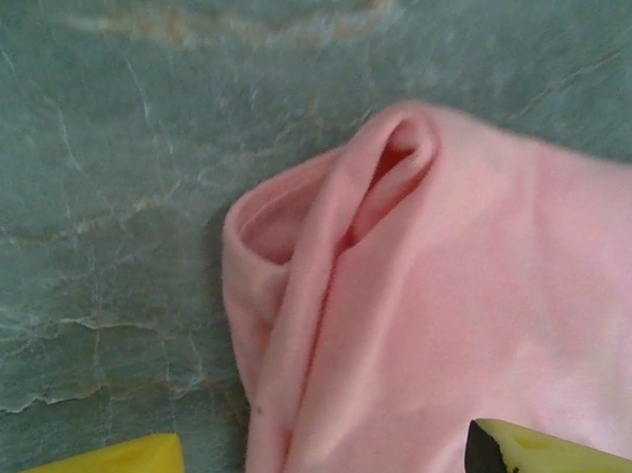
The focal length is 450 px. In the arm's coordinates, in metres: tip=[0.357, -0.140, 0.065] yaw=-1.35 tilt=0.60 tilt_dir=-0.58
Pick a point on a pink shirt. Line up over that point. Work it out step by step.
Pink shirt: pixel (472, 297)
Spot straight below the gripper: (265, 393)
Offset right in the picture: about 0.069 m
Offset up in the picture: about 0.023 m
Picture right, in the arm's axes = (cos(yaw), sin(yaw)) = (cos(-1.35), sin(-1.35)) = (0.219, -0.976)
Picture up, in the arm's axes = (-sin(yaw), cos(yaw)) = (0.976, 0.219)
Move = offset right * picture right + offset up * picture up = 0.069 * (0.219, -0.976) + 0.023 * (0.976, 0.219) = (0.038, -0.062) m
Target = tip + move = (0.357, -0.140) + (0.038, -0.062) = (0.395, -0.202) m
Length of the move = sqrt(0.038^2 + (-0.062)^2) = 0.073 m
Lined up to begin with (within 0.02 m)? 0.073 >= 0.02, so no
